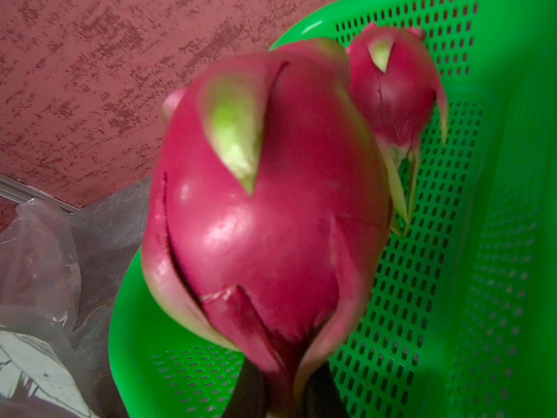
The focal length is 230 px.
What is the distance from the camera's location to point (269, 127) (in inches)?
2.38

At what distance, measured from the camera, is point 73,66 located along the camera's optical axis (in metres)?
0.356

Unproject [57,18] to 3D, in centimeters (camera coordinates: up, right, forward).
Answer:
(22.7, -28.1, 30.5)

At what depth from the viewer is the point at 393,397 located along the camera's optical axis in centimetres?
15.8

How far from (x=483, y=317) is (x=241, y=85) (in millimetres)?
158

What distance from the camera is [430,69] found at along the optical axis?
0.611 ft

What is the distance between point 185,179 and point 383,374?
0.183 meters

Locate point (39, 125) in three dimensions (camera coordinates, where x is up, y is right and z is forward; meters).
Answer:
(0.148, -0.451, 0.459)

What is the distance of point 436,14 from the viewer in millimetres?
208

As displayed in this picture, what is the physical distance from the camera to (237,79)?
6.3 centimetres

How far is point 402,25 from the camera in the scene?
228 millimetres

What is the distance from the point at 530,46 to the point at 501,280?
0.167 meters

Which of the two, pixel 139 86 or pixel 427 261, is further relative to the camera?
pixel 139 86

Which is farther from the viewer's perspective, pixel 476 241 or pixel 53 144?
pixel 53 144

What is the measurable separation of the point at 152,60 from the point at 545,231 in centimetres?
43.5

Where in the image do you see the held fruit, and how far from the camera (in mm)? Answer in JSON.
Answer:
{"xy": [265, 217], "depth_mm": 60}

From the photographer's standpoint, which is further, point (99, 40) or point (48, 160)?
point (48, 160)

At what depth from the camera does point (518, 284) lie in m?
0.100
